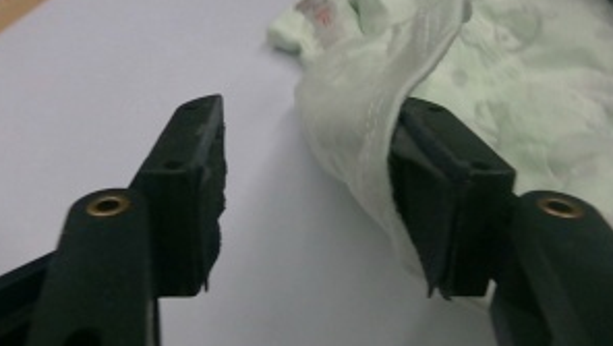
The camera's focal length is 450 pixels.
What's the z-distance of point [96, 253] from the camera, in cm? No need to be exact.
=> Maybe 6 cm.
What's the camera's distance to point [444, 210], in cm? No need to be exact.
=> Around 8 cm.
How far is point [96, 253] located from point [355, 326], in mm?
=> Best guess: 134 mm.
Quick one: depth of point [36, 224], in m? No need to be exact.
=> 0.22 m from the camera.
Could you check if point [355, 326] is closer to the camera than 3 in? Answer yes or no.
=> No.
